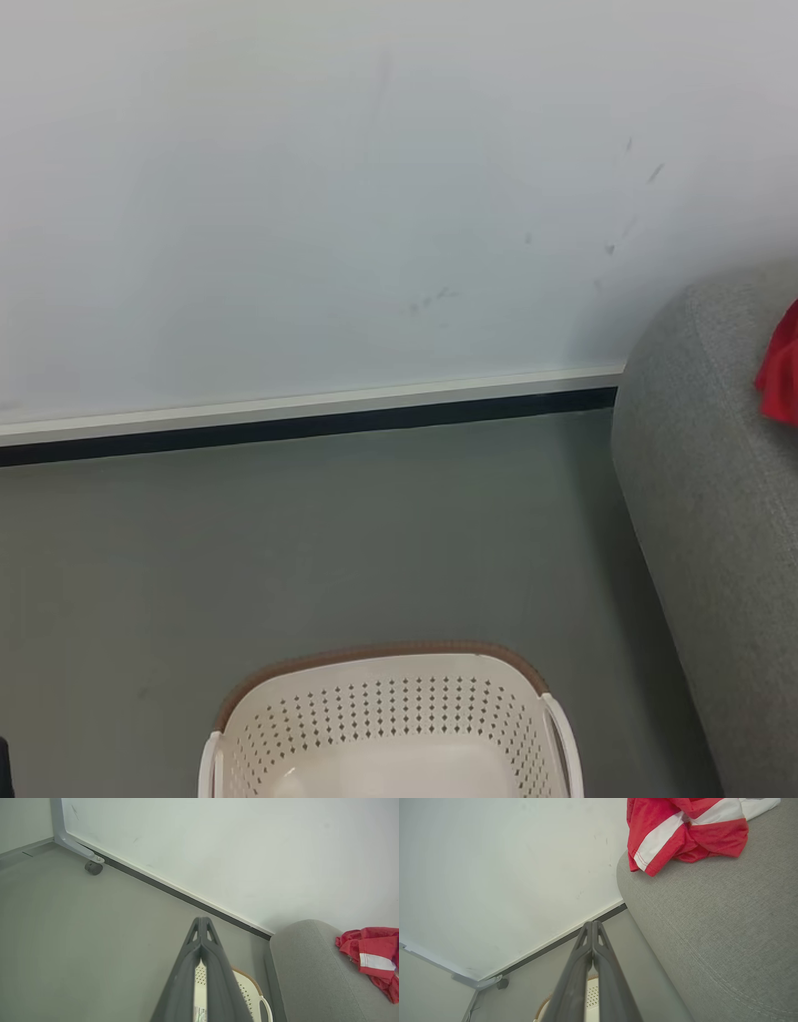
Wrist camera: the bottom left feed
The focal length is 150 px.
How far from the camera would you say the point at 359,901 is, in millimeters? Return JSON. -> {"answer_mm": 688}
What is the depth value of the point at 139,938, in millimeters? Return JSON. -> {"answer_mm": 565}
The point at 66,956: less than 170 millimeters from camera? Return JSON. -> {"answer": false}
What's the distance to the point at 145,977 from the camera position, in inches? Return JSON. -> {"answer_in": 19.2}
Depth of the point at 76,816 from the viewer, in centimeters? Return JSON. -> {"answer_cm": 58.1}
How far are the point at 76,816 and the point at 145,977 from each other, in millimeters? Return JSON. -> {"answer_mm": 689}
